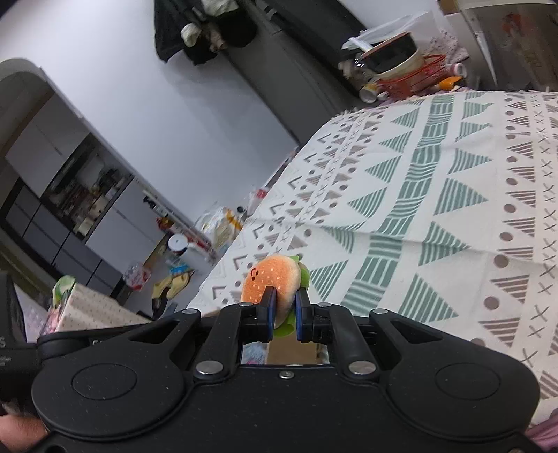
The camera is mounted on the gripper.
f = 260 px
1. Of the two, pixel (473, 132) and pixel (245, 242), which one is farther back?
pixel (245, 242)
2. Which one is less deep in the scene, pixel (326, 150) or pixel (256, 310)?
pixel (256, 310)
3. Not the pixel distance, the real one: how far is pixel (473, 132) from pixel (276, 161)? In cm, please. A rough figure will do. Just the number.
149
